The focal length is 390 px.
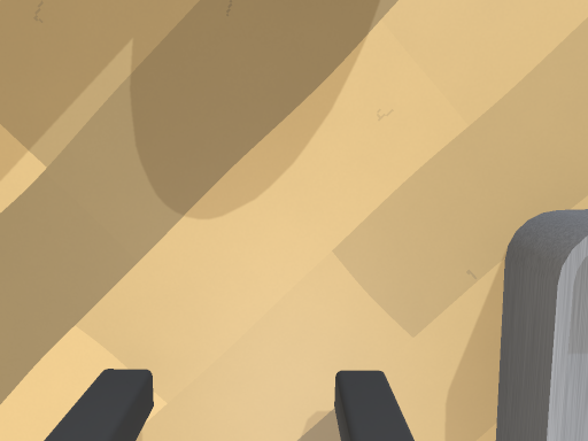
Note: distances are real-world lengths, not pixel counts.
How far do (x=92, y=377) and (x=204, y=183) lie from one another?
0.222 feet

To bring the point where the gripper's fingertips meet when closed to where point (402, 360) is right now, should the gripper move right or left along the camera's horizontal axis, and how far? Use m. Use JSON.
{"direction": "right", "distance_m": 0.045}

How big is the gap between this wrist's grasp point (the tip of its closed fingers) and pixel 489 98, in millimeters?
101

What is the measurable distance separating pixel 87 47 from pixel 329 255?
85mm

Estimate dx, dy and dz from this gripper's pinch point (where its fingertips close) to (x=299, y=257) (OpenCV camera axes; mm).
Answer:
(15, -34, 5)

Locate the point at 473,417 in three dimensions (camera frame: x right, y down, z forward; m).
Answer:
(0.054, 0.059, 0.117)

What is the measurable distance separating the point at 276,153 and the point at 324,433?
8.5 cm

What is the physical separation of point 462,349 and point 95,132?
0.393 ft

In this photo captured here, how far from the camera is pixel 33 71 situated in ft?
0.34

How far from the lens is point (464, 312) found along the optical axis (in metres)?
0.11

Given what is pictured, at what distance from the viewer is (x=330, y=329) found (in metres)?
0.11

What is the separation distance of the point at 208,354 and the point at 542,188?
10.5cm

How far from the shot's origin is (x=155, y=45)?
0.337 ft

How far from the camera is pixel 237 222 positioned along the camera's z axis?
109 millimetres

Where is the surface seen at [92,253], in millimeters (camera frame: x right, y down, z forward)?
(-57, 9, 111)

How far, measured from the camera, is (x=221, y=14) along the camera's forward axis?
10.1cm

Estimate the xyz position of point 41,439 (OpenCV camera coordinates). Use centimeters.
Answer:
(-7.7, 6.7, 12.0)

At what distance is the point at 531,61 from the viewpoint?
10.2 centimetres

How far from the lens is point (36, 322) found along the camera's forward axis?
114mm

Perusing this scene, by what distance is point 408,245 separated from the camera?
110 mm

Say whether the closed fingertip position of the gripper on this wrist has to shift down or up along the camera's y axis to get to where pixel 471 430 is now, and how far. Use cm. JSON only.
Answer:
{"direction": "down", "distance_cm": 1.8}
